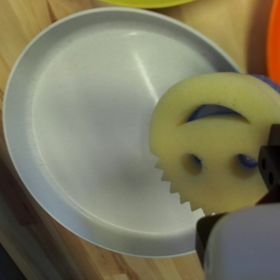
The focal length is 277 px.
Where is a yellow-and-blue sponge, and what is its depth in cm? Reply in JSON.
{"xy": [217, 140], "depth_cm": 16.5}
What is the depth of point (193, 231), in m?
0.303
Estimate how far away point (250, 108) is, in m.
0.151
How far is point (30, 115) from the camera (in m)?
0.278
